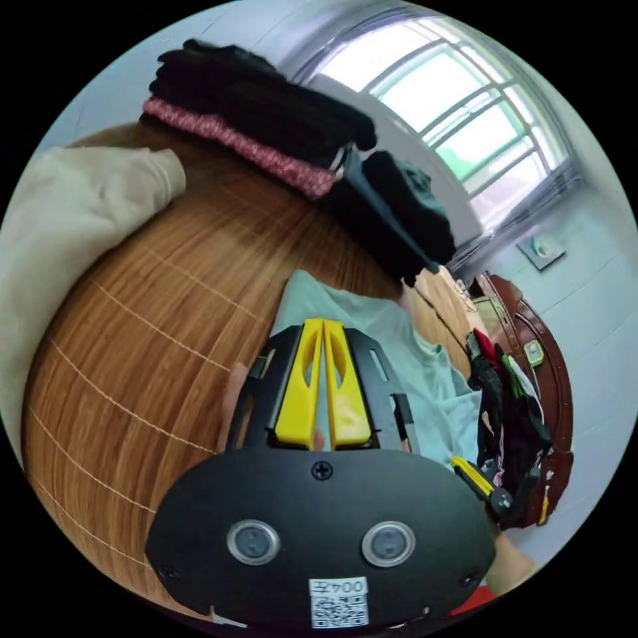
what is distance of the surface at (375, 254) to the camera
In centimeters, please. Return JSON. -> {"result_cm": 45.8}
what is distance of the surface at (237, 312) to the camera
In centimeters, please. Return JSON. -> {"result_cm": 18.6}
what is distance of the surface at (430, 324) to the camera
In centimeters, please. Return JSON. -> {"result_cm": 53.0}
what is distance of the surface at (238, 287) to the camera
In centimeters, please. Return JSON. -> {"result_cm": 19.8}
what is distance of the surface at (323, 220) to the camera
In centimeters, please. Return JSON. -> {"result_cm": 39.1}
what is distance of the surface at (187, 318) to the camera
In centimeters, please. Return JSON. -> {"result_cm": 15.1}
